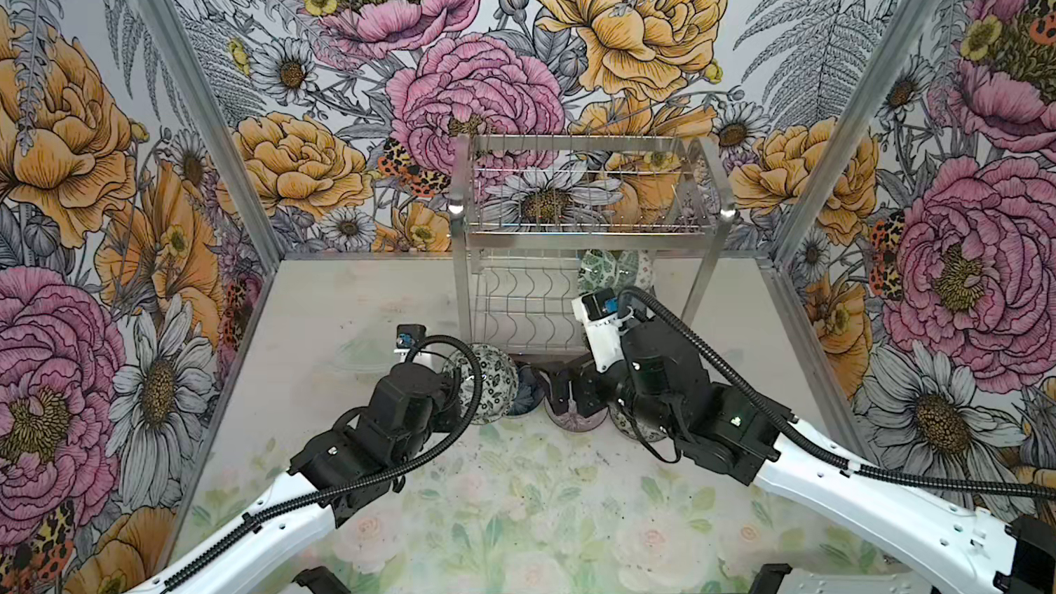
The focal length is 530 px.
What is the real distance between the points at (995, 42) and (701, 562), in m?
0.853
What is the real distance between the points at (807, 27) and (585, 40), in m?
0.370
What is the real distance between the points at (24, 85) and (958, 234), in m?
1.254
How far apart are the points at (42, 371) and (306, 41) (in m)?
0.621
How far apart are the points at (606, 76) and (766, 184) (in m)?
0.444
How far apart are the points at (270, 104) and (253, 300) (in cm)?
43.4
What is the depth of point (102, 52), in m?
0.751
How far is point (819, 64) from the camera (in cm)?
94.0
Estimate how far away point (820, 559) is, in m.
0.828
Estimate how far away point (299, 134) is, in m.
1.022
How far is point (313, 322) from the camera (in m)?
1.094
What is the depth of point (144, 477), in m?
0.821
